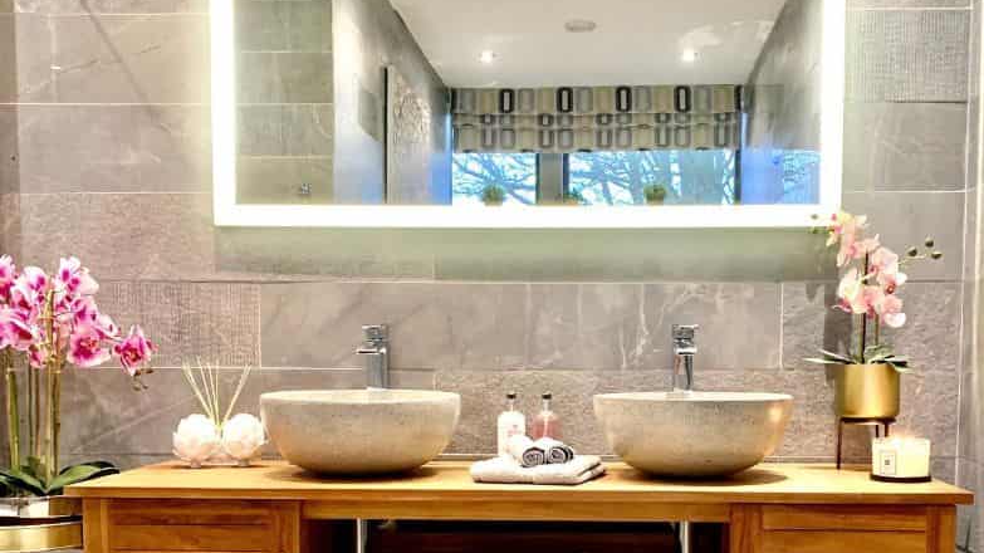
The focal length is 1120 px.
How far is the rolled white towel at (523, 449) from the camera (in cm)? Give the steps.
Opposite edges: (505, 451), (545, 451)
True size ≈ 8.2 cm
Apparent size = 545 - 505 = 40 px
Distance = focal length · true size / apparent size = 1120 · 8.2 / 40 = 229.6 cm
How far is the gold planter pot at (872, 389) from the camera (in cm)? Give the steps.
Opposite edges: (835, 391), (901, 391)
True size ≈ 14.7 cm
Apparent size = 901 - 835 = 66 px
Distance = focal length · true size / apparent size = 1120 · 14.7 / 66 = 249.5 cm
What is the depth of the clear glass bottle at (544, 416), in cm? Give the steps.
Opposite edges: (546, 392), (552, 439)
True size ≈ 11.1 cm
Apparent size = √((552 - 546)² + (439 - 392)²) = 47 px
Distance = focal length · true size / apparent size = 1120 · 11.1 / 47 = 264.5 cm
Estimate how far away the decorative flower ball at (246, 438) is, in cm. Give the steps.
Opposite edges: (243, 413), (243, 464)
True size ≈ 11.3 cm
Apparent size = 464 - 413 = 51 px
Distance = focal length · true size / apparent size = 1120 · 11.3 / 51 = 248.2 cm
